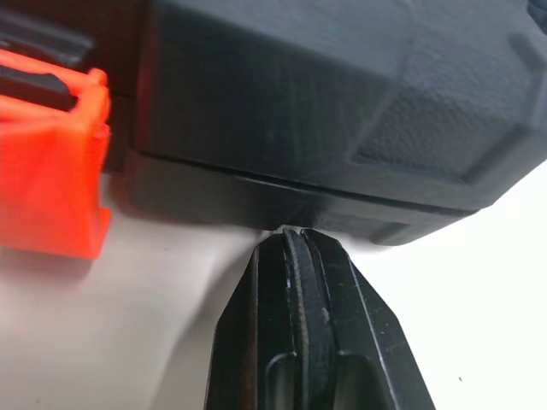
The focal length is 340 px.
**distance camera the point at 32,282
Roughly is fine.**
about 3 inches

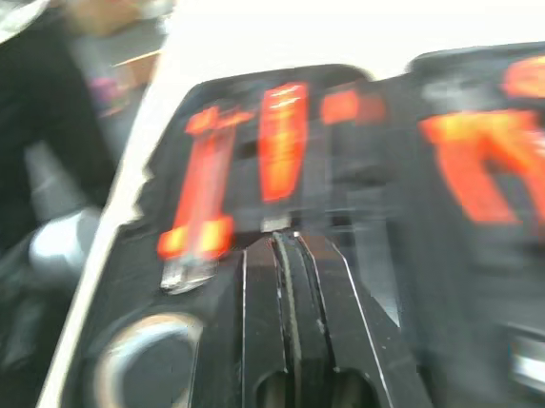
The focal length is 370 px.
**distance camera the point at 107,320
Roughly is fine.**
about 6 inches

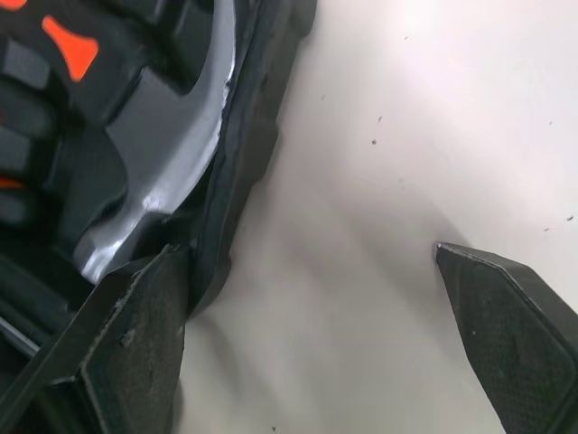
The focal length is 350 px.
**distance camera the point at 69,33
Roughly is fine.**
about 4 inches

